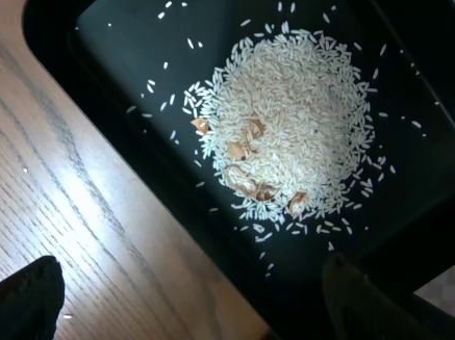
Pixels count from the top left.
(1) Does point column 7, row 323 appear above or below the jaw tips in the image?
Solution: In the image, point column 7, row 323 is below the jaw tips.
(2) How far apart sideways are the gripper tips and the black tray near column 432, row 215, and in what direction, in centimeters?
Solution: Maybe 16.9cm right.
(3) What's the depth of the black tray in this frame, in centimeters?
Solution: The depth is 23.3cm.
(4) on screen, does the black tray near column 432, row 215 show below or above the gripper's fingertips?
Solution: The black tray near column 432, row 215 appears above the gripper's fingertips in the camera image.
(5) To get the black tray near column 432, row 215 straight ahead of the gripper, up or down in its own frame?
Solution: Shift down.
